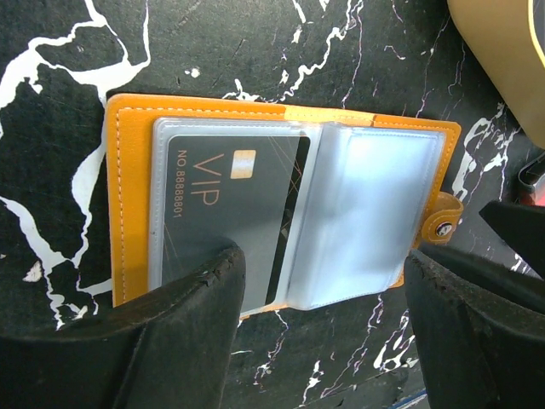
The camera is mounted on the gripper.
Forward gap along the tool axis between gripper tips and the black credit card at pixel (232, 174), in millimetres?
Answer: around 11 mm
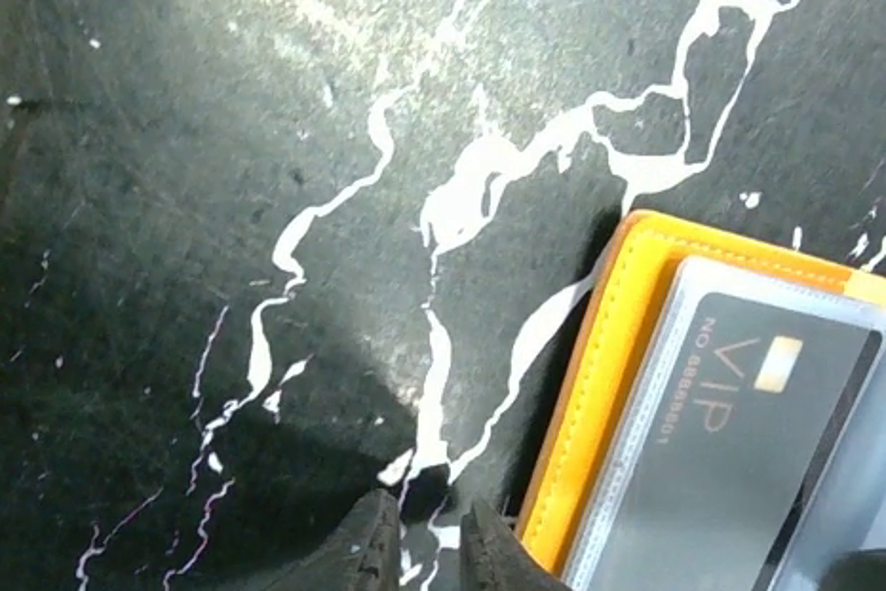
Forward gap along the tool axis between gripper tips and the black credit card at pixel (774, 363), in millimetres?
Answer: around 26 mm
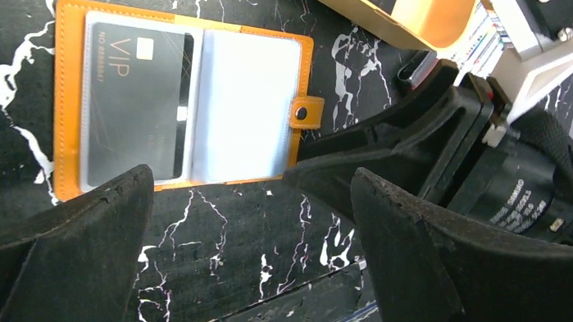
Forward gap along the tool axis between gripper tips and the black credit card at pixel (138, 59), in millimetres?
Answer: around 72 mm
